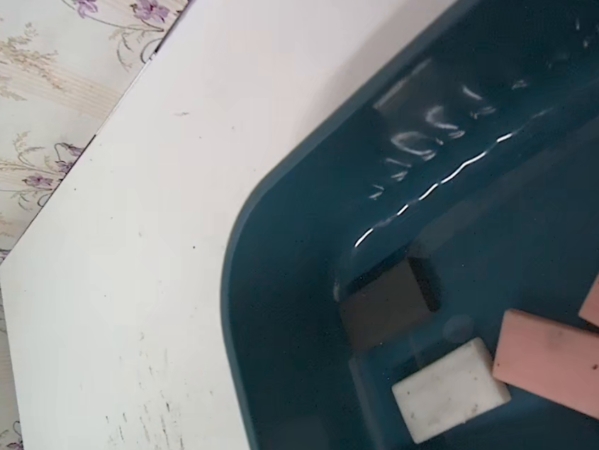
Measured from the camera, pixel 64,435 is 46.2 centimeters away.
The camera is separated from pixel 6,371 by 61.5 centimeters.
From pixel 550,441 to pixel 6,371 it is 64.3 centimeters.
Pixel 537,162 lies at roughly 17.1 centimeters from the camera.
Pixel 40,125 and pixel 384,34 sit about 35.1 centimeters from each other.
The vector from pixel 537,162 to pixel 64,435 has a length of 47.0 centimeters.
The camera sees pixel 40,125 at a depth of 46.1 centimeters.
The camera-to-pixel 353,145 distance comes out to 17.2 centimeters.
